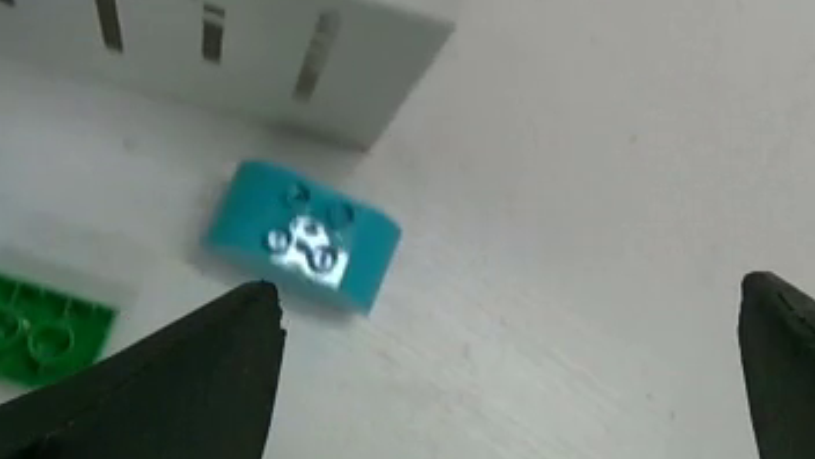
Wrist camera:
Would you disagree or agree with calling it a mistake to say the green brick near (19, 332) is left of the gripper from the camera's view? Disagree.
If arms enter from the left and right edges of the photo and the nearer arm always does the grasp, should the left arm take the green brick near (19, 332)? Yes.
